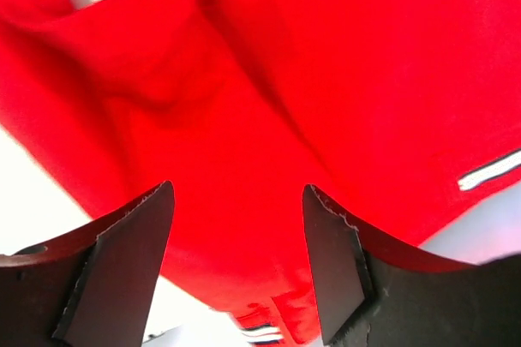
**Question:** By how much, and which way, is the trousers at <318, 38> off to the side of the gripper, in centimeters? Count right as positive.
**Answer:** 4.7

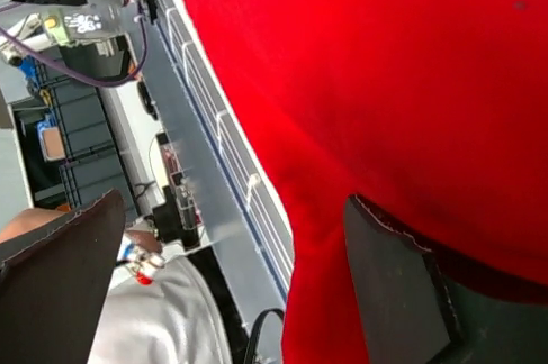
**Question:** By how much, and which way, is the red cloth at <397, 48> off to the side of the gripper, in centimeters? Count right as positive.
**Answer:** 4.5

